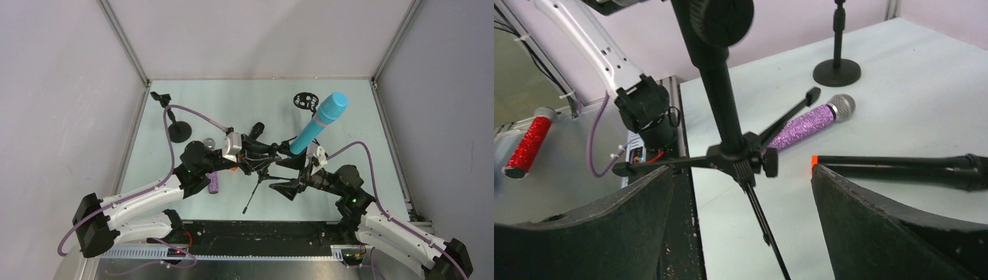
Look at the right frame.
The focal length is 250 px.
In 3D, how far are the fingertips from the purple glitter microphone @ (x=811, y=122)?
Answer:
0.332 metres
